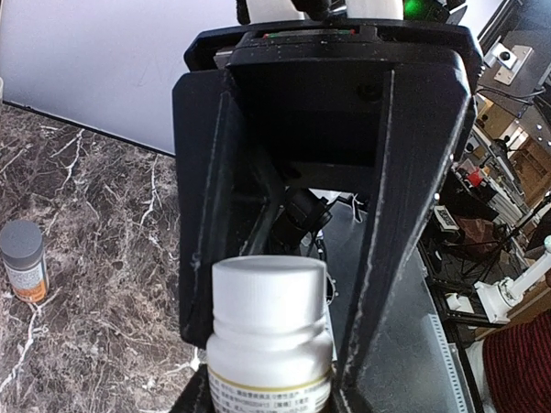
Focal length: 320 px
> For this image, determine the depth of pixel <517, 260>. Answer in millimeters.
About 2897 mm
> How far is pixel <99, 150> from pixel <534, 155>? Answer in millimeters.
About 5329 mm
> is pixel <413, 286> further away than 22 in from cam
Yes
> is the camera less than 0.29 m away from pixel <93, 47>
No
